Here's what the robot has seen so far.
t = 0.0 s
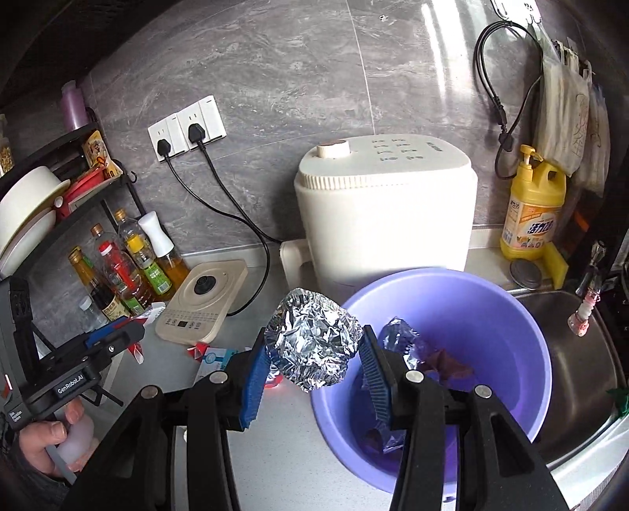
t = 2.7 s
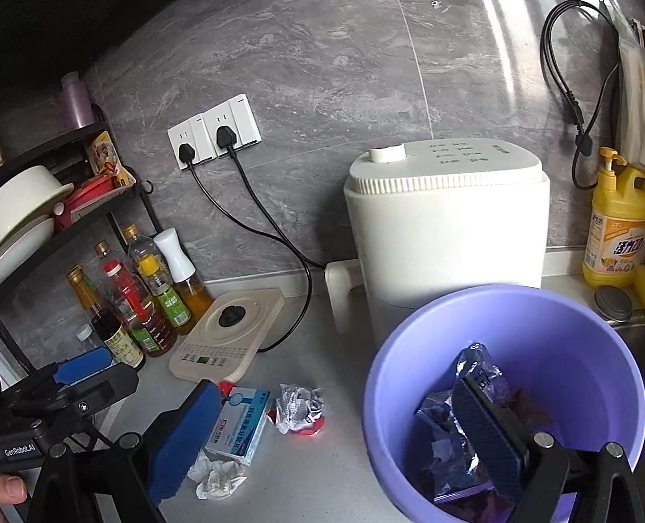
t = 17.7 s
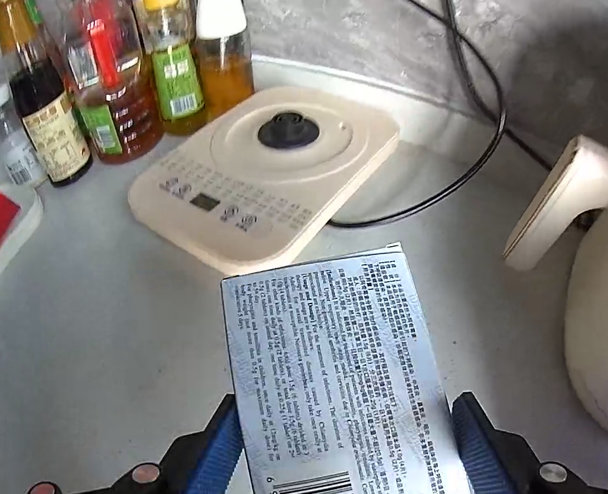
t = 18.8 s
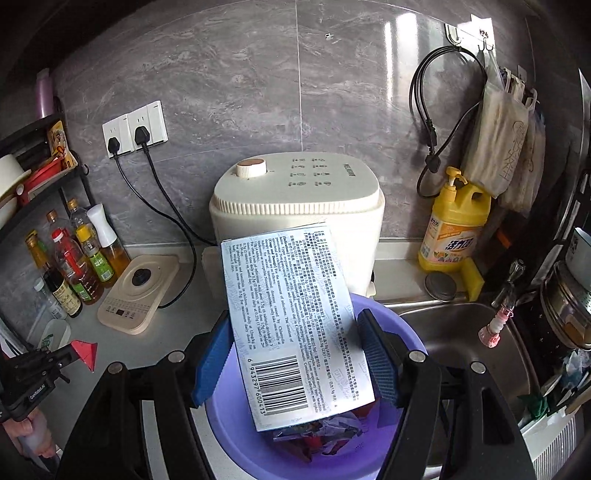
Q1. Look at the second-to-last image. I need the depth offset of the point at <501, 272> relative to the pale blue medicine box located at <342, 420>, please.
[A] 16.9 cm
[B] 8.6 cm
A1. [A]

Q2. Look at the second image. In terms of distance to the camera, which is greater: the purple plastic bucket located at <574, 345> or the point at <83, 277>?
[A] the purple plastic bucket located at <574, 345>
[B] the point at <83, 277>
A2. [B]

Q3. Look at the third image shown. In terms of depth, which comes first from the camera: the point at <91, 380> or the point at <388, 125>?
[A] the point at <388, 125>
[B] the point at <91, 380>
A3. [B]

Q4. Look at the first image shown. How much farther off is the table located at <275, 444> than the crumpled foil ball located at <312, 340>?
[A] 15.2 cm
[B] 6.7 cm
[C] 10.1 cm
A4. [A]

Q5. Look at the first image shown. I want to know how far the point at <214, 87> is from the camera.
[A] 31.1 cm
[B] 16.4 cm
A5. [A]

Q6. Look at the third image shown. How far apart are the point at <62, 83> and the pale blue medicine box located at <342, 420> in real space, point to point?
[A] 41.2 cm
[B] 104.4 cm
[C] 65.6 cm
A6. [A]

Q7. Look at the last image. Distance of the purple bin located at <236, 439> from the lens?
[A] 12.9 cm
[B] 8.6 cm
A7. [A]

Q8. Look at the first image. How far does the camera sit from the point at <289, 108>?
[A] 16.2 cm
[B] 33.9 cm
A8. [B]

